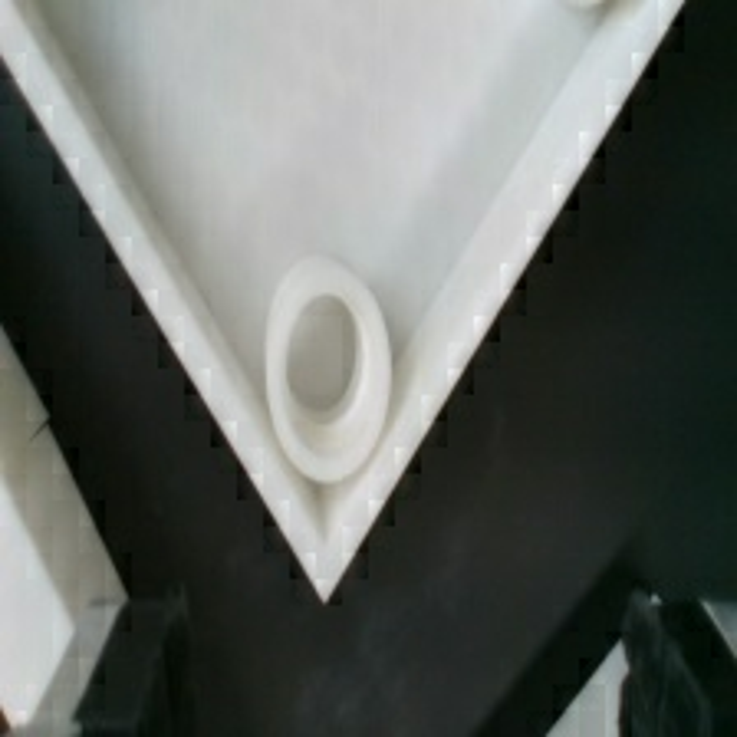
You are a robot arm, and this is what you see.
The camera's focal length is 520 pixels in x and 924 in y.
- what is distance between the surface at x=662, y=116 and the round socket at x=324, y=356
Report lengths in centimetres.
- 12.7 cm
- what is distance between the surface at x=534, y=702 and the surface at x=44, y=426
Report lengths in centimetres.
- 16.9 cm
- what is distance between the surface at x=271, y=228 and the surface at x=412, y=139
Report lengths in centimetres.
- 4.6 cm
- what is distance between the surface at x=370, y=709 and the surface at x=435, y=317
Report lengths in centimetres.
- 7.9 cm
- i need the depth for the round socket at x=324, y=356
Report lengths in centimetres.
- 16.0 cm
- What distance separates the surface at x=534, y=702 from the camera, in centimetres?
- 19.2 cm
